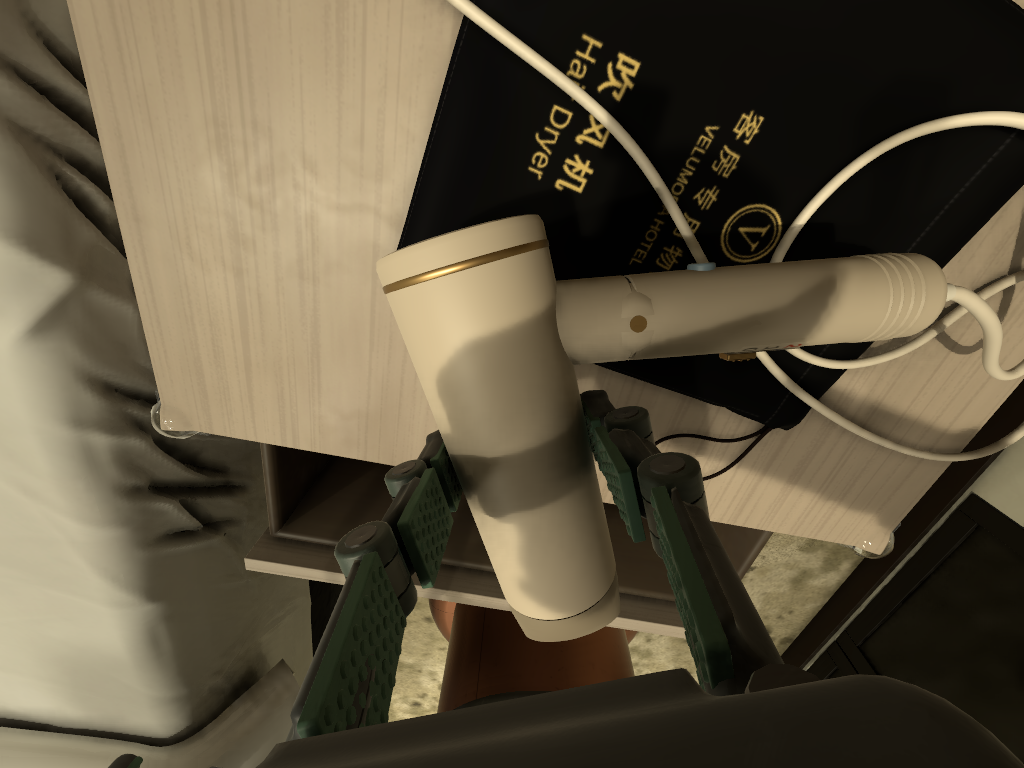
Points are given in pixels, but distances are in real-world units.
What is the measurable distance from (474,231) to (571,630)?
0.16m

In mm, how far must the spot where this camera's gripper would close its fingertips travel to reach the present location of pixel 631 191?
165

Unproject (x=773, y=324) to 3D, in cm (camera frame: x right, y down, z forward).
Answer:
(9.4, -2.1, 14.6)

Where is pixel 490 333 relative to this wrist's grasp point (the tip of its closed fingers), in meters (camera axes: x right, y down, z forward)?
(-0.011, -0.045, -0.040)

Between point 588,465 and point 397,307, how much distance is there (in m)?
0.09

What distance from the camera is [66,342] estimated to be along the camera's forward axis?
291mm

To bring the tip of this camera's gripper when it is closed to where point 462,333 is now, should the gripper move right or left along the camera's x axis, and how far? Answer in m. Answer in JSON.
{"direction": "left", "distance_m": 0.019}

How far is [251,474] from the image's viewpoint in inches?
21.32

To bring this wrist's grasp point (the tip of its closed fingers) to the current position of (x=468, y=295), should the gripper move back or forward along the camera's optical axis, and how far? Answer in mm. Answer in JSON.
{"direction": "back", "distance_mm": 44}

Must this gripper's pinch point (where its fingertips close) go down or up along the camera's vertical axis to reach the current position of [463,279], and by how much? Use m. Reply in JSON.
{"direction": "up", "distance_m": 0.061}

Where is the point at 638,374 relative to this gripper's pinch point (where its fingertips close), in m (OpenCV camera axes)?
(0.082, -0.035, 0.105)

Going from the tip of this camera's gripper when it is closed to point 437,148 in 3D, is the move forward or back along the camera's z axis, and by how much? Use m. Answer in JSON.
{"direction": "forward", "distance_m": 0.047}

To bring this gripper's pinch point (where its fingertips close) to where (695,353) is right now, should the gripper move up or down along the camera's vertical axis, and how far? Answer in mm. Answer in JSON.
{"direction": "up", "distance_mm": 41}

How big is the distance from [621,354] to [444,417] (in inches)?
2.73

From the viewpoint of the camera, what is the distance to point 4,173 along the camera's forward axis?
23.9cm

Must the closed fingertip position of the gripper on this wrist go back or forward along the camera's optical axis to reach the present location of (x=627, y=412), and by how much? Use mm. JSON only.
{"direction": "back", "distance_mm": 23}

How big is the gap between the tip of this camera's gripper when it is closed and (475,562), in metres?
0.35

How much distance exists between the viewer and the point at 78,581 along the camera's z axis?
38.3 centimetres

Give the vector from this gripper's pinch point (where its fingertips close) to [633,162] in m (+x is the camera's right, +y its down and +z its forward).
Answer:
(0.063, -0.151, 0.056)

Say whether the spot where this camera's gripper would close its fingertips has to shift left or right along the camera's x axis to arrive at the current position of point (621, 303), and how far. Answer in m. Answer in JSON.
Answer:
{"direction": "right", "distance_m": 0.035}
